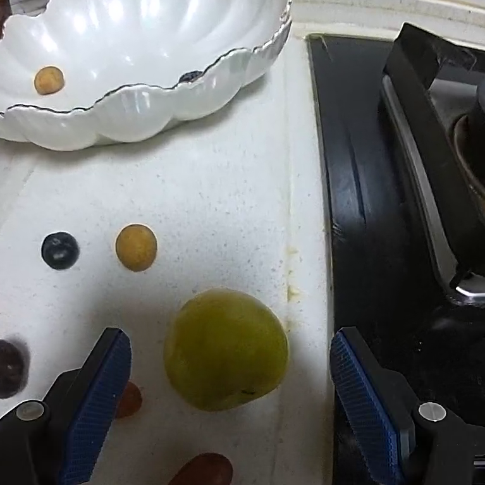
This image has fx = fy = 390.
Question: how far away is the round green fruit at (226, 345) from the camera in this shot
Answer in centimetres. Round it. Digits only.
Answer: 13

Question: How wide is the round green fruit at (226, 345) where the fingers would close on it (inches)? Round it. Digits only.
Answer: 2

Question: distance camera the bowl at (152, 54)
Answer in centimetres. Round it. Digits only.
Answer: 35

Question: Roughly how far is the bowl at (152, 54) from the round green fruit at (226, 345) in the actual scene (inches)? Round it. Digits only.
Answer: 12

